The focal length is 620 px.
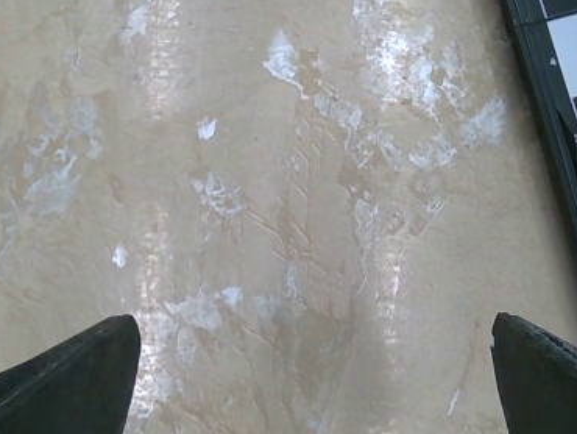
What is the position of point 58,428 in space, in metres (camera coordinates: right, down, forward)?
(-0.039, 0.036, 0.105)

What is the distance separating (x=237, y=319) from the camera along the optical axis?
10.93 inches

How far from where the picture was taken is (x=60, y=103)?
289mm

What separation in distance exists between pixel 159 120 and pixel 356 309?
0.125m

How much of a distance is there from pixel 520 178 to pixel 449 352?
8.7cm

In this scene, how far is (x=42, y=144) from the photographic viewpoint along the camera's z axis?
28.7 cm

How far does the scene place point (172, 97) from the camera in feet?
0.946

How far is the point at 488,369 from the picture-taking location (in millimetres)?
274

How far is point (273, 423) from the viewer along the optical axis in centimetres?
27.3

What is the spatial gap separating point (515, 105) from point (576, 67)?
0.031m

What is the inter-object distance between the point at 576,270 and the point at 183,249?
182 mm

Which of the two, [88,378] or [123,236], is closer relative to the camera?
[88,378]

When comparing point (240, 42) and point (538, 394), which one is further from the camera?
point (240, 42)

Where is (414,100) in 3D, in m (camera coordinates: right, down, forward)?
(0.059, -0.054, 0.287)

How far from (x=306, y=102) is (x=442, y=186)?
0.074 meters

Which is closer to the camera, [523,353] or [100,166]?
[523,353]

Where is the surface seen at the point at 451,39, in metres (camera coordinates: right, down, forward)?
(0.077, -0.083, 0.289)

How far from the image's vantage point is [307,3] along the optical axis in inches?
11.50

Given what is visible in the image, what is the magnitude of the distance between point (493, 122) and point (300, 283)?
117 millimetres

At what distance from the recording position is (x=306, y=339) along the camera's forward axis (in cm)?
27.6

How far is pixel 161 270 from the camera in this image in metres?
0.280
